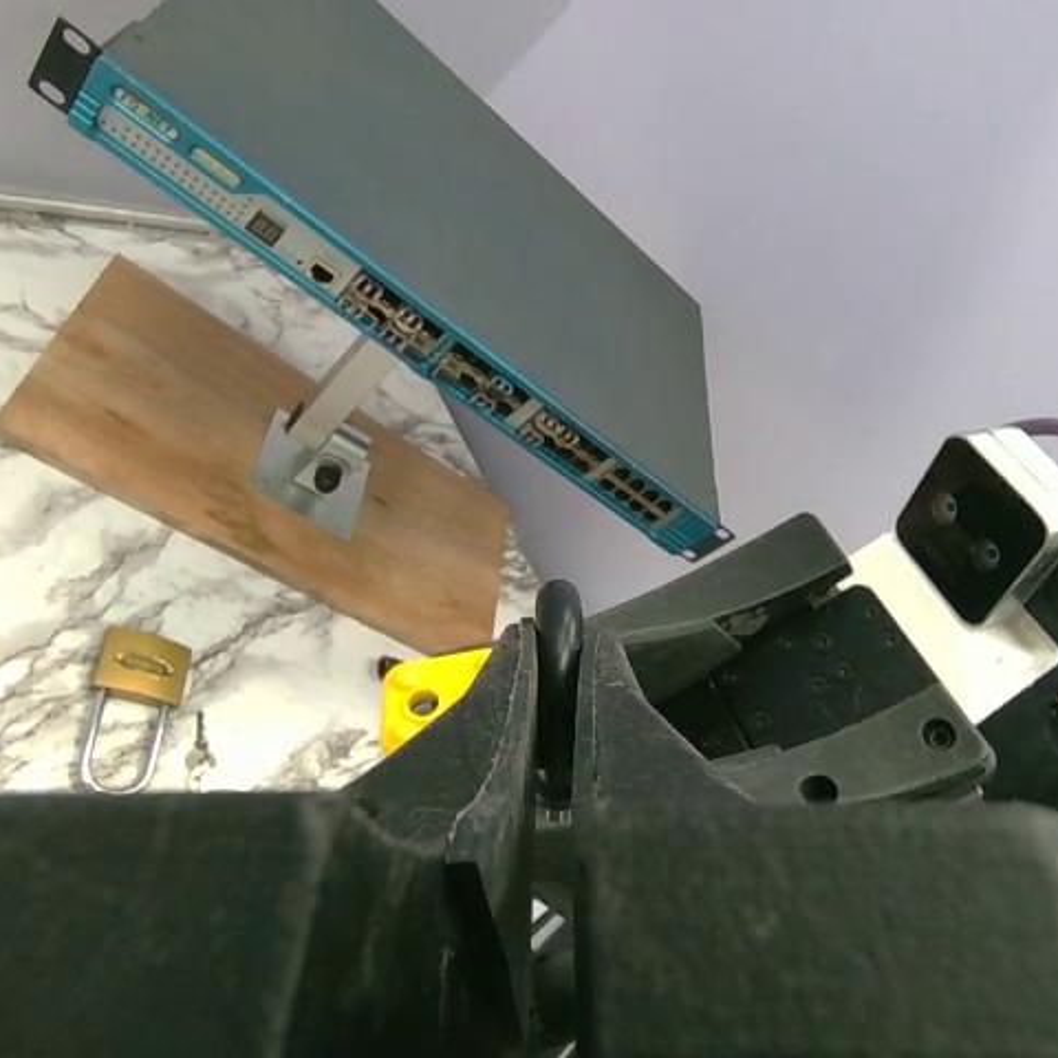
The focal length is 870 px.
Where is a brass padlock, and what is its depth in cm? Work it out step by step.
Location: (144, 666)
Edges: (95, 705), (165, 723)
Size in the image = √((165 − 95)² + (723 − 705)²) = 72 px
Physical size ≈ 4.5 cm
Distance from the camera = focal length × physical size ÷ size in the image = 870 × 4.5 ÷ 72 = 54.4 cm
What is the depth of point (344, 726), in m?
0.693
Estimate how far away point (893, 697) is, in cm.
22.4
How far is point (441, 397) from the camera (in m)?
1.004
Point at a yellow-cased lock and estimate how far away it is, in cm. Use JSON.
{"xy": [424, 688], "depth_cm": 19.0}
